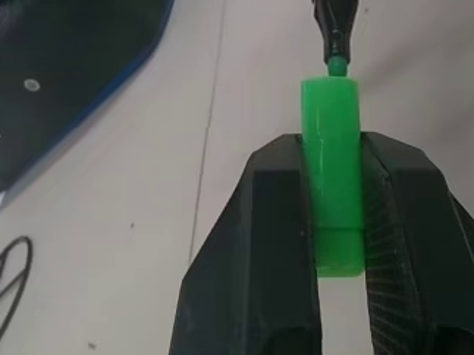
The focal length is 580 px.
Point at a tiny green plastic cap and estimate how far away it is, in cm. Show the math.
Location: (329, 97)
Edges: (329, 76), (336, 276)
Apparent size = sqrt((336 - 329)^2 + (276 - 76)^2) = 200 px
Real size: about 3.2 cm
Distance = focal length * real size / apparent size = 580 * 3.2 / 200 = 9.3 cm
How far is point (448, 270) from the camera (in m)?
0.064
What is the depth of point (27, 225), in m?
0.540
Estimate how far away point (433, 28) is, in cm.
22.8
